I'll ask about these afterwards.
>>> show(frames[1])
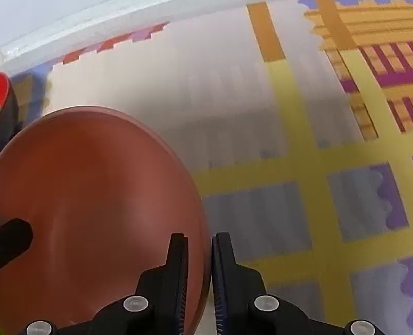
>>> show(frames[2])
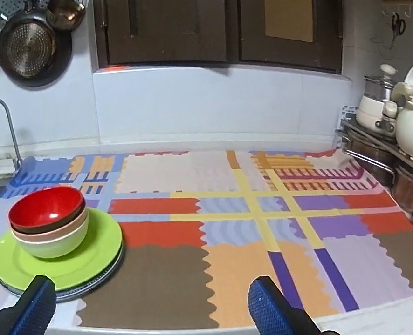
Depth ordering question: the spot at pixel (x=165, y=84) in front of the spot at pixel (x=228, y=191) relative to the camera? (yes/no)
No.
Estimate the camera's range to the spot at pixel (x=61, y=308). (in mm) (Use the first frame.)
146 millimetres.
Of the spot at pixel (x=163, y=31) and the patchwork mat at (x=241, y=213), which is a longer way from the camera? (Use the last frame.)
The spot at pixel (x=163, y=31).
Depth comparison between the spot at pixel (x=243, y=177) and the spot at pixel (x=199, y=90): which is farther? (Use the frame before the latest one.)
The spot at pixel (x=199, y=90).
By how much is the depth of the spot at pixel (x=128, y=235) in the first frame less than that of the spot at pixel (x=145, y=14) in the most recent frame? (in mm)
519 millimetres.
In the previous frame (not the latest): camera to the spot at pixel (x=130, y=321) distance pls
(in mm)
69 millimetres.
